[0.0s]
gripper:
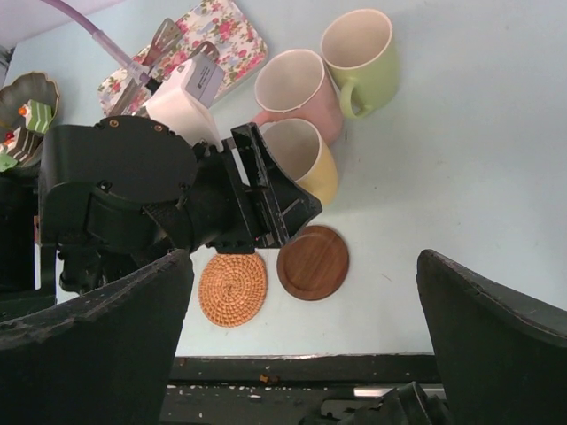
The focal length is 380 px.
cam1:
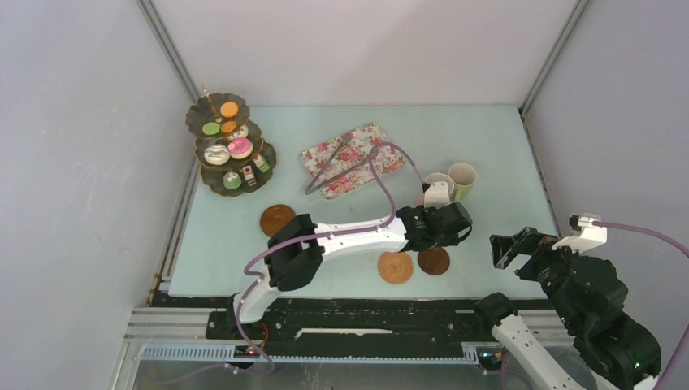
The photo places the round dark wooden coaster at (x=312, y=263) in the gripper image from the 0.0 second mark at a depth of 45.2 centimeters.
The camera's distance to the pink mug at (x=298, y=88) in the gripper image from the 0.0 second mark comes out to 45.5 centimeters.
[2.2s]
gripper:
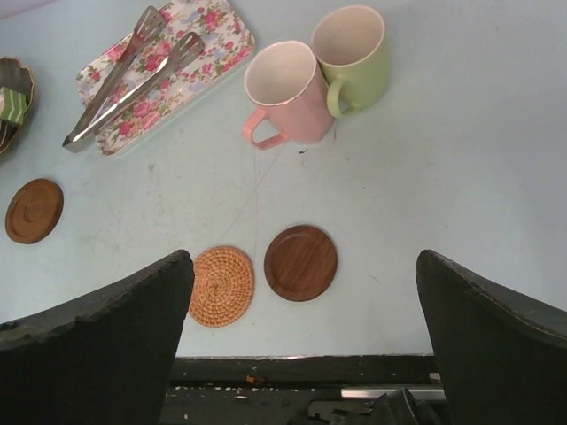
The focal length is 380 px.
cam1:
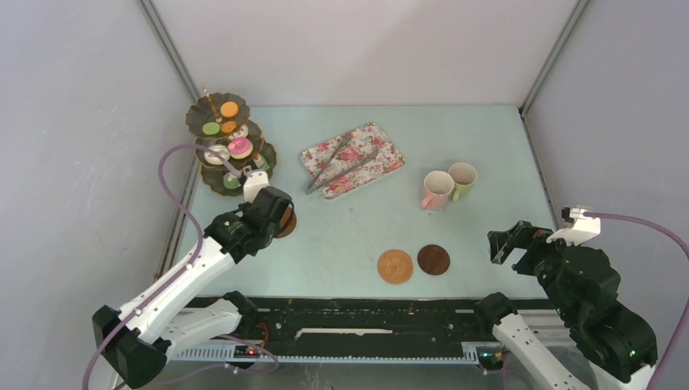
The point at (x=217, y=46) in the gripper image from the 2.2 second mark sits 60.9 centimeters from the camera.
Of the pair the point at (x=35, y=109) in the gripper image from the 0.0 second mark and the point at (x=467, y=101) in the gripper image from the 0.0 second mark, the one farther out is the point at (x=35, y=109) in the gripper image from the 0.0 second mark.
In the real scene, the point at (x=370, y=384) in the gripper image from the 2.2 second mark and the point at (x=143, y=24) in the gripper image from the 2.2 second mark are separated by 67.3 centimeters, point to point.
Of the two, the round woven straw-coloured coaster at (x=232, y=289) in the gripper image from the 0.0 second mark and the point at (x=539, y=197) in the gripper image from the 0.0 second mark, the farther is the round woven straw-coloured coaster at (x=232, y=289) in the gripper image from the 0.0 second mark.
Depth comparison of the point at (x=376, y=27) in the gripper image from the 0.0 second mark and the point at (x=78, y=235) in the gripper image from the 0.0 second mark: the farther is the point at (x=376, y=27) in the gripper image from the 0.0 second mark.
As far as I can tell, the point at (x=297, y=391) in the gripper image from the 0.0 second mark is 41.4 centimeters from the camera.
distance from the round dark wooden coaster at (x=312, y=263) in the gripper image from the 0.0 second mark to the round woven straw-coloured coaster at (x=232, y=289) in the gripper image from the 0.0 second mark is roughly 10.9 centimeters
